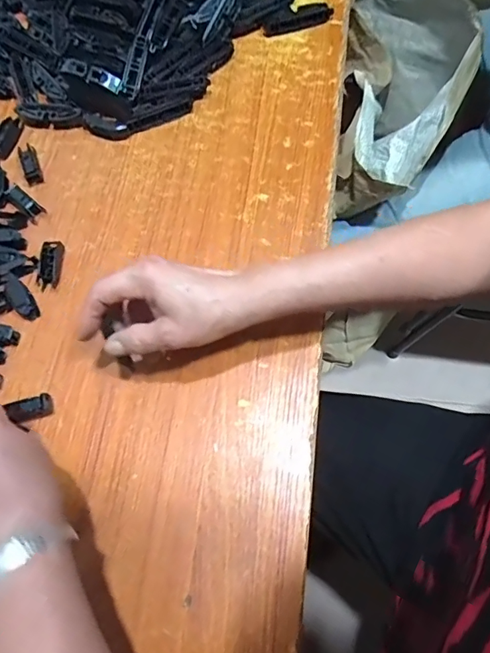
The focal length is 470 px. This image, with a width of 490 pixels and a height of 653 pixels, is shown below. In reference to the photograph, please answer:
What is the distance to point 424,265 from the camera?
339mm

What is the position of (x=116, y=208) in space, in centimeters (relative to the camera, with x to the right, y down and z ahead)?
(-13.3, -12.1, 49.3)

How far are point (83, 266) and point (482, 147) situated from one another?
0.51 metres

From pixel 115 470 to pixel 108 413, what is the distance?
0.164ft

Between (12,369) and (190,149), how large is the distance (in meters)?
0.29

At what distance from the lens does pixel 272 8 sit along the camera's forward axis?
1.839 feet

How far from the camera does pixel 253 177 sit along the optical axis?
49.3cm

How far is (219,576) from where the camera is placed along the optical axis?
13.62 inches

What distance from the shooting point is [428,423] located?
0.51 m

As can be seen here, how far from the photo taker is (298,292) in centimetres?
35.2

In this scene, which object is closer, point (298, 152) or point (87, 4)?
point (298, 152)

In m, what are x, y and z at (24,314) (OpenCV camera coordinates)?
(-0.206, -0.011, 0.440)

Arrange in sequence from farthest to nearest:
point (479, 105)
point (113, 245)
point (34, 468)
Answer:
point (479, 105), point (113, 245), point (34, 468)

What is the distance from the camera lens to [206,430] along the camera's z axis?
0.39 metres

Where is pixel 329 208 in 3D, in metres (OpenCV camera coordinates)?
(0.084, -0.117, 0.471)

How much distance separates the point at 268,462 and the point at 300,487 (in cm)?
3.2

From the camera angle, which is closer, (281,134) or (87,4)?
(281,134)

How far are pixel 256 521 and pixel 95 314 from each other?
0.675 ft

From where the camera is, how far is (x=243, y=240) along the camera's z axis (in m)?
0.47

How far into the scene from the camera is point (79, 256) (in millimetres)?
471

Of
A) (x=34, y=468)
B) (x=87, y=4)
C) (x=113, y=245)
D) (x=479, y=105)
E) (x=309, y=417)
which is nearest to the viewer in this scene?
(x=34, y=468)

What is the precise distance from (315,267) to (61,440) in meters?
0.26

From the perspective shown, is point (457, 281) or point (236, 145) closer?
point (457, 281)
